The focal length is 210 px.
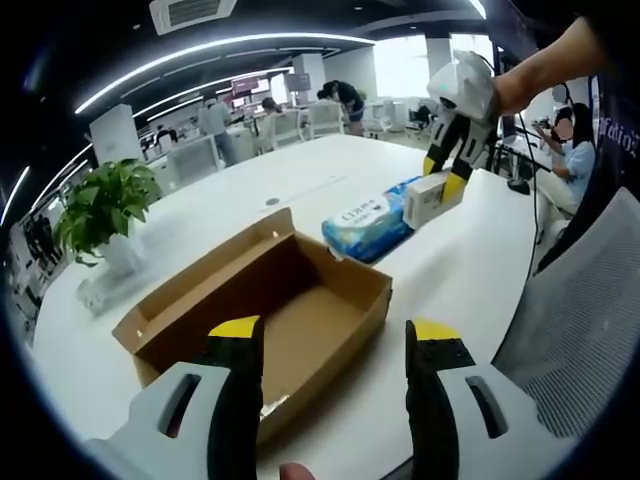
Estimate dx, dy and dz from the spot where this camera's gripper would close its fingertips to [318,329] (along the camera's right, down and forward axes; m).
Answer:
(-0.012, 0.078, 0.137)

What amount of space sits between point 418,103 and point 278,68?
14.520ft

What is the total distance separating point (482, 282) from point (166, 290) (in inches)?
21.55

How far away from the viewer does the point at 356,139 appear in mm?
1070

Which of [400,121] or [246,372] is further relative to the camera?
[400,121]

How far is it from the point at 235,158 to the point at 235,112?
1.228 meters

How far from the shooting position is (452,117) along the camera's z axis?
8.79 inches

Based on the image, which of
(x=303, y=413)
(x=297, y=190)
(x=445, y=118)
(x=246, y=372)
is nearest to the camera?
(x=246, y=372)

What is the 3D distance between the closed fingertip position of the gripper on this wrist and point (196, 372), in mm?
84

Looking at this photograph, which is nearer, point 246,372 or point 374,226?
point 246,372

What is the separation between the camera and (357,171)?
2.242 feet

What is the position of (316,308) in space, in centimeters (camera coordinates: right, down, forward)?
(-1.8, 10.8, 28.9)

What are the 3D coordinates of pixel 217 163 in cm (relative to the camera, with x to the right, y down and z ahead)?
(-98.2, -60.8, 161.8)

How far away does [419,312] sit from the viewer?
26.3 cm

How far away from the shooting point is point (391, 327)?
0.831 feet

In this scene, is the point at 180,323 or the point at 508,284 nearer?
the point at 180,323

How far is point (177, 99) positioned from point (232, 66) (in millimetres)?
1818

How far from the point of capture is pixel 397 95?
4.513 meters

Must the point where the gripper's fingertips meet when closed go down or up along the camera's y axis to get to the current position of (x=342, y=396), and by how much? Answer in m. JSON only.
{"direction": "down", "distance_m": 0.135}

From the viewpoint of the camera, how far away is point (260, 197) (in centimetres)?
61.2

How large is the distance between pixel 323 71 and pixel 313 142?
638.1 cm

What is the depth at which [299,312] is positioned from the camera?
0.286 meters

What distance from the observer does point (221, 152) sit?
245.4cm

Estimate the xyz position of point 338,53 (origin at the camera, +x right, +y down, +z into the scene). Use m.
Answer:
(0.296, -5.647, 4.932)

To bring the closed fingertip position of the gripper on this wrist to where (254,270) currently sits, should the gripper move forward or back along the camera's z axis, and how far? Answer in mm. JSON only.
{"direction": "forward", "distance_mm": 136}

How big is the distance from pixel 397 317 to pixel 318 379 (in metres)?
0.146

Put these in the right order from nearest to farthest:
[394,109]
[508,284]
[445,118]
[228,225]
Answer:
1. [445,118]
2. [508,284]
3. [228,225]
4. [394,109]
